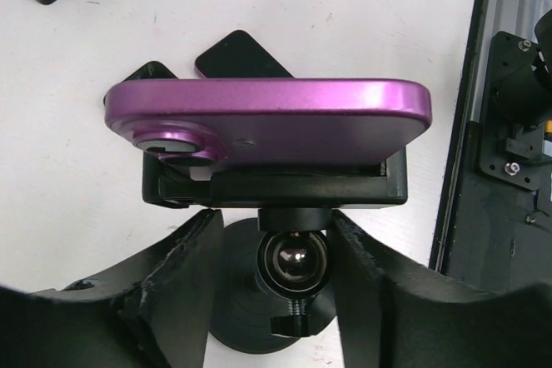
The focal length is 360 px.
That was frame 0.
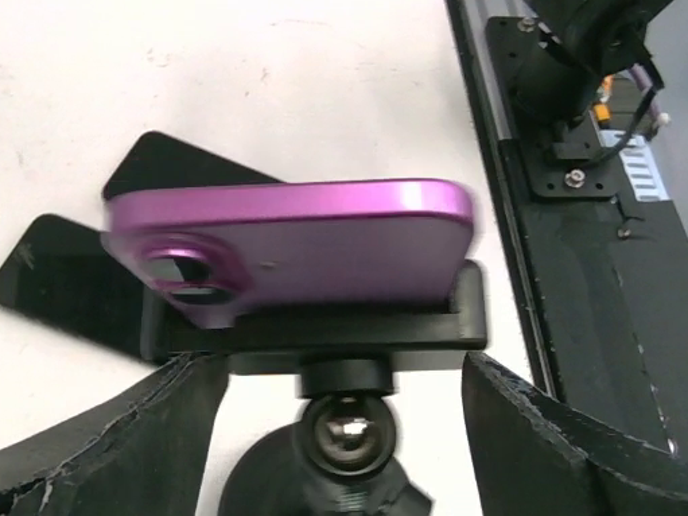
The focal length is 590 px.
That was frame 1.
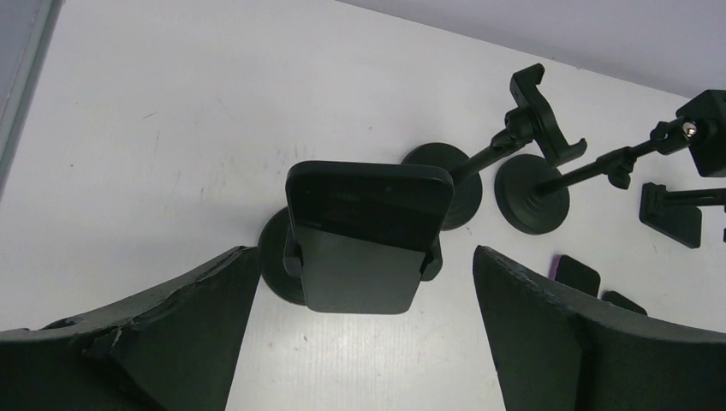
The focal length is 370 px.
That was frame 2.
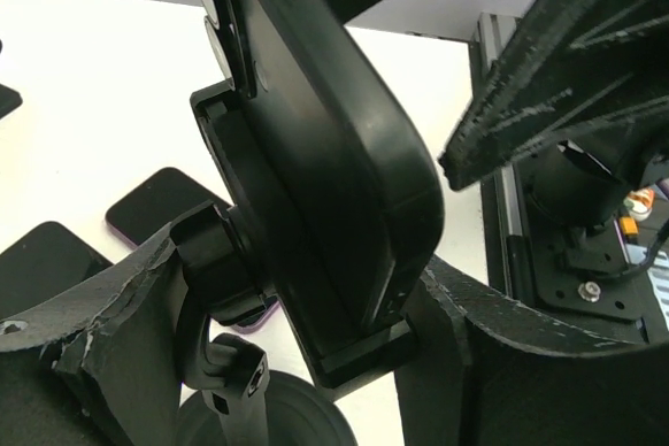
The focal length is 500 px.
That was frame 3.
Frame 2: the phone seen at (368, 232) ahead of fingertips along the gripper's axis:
2 centimeters.
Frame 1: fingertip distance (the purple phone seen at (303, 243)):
4 centimeters.
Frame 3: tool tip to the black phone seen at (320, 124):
9 centimeters.
